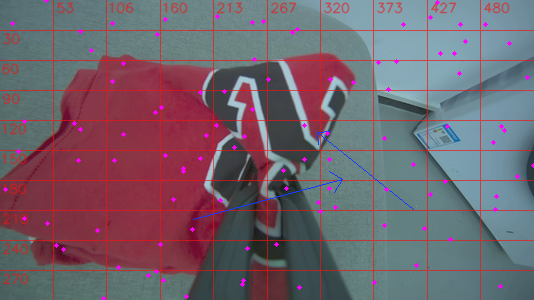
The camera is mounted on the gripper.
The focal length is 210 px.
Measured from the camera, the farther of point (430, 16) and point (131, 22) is point (430, 16).
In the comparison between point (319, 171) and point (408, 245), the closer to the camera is point (319, 171).
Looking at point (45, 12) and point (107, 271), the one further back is point (45, 12).
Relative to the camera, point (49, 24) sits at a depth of 19.4 centimetres.
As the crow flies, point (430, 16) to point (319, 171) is 47.7 centimetres.
